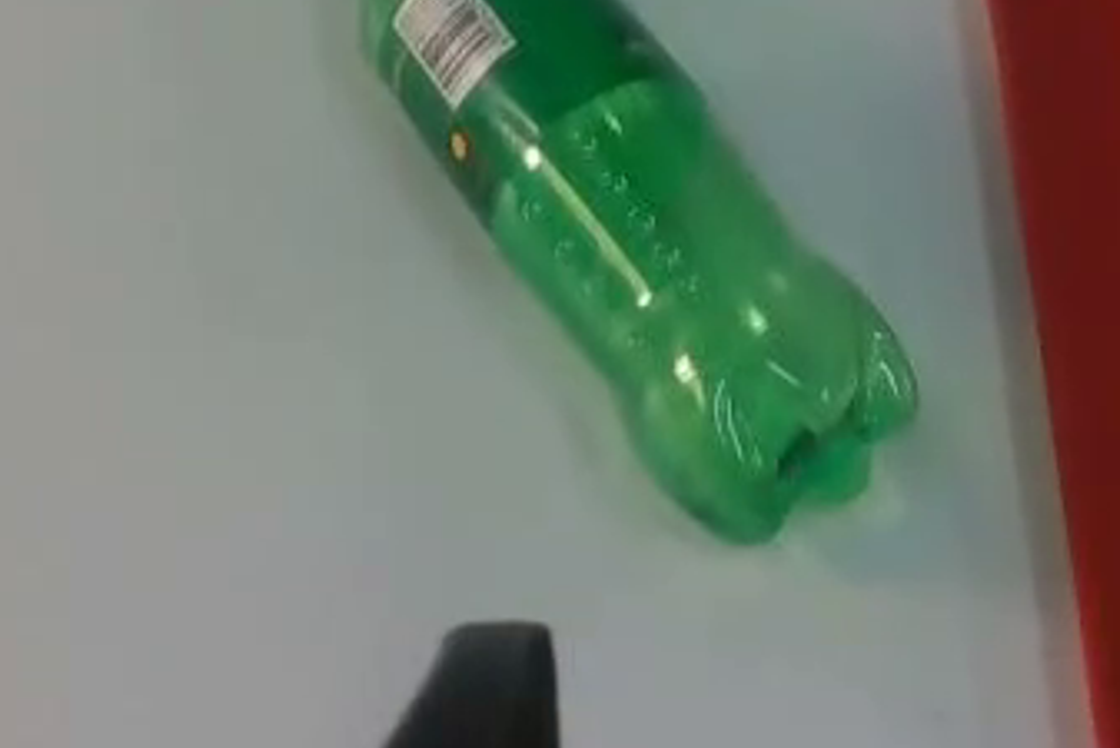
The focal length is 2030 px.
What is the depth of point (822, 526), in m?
0.470
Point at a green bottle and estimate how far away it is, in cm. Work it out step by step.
Location: (752, 367)
Opposite edges: (489, 228), (680, 73)
Size in pixels = √((680 - 489)² + (228 - 73)²) = 246 px
Physical size ≈ 5.9 cm
Depth = focal length × physical size / size in pixels = 2030 × 5.9 / 246 = 48.7 cm
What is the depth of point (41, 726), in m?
0.423
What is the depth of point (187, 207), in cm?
51.2
